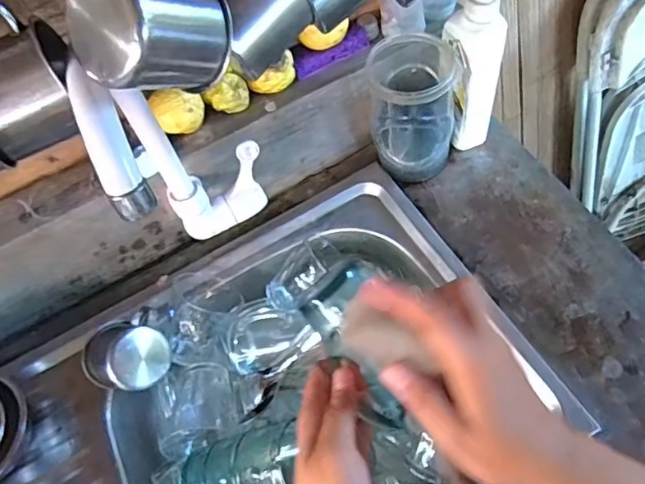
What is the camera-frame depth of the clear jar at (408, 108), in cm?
63.6
